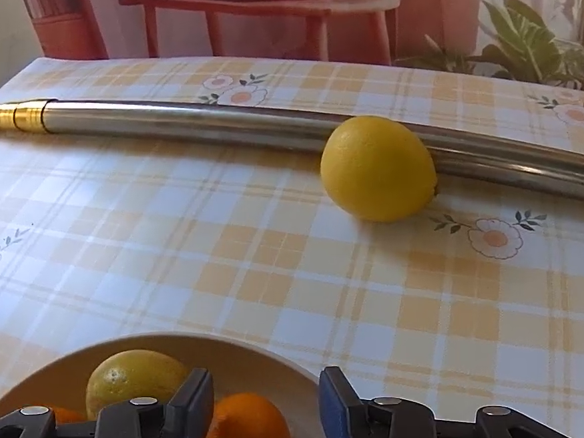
How wide does the hand have to open to take the lemon located at (376, 167)?
Approx. 0.060 meters.
Estimate the real-world distance between the lemon located at (376, 167) and the tan bowl located at (239, 368).
Approx. 0.118 meters.
Find the distance between the tan bowl and the camera.
Approx. 0.198 meters.
